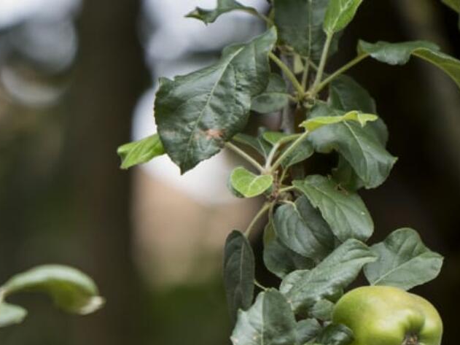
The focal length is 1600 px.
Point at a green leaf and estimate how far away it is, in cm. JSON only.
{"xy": [211, 102], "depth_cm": 81.7}
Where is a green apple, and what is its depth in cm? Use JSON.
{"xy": [388, 332], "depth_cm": 78.8}
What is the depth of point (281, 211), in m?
0.826
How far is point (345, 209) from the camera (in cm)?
81.6
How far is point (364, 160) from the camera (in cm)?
81.2
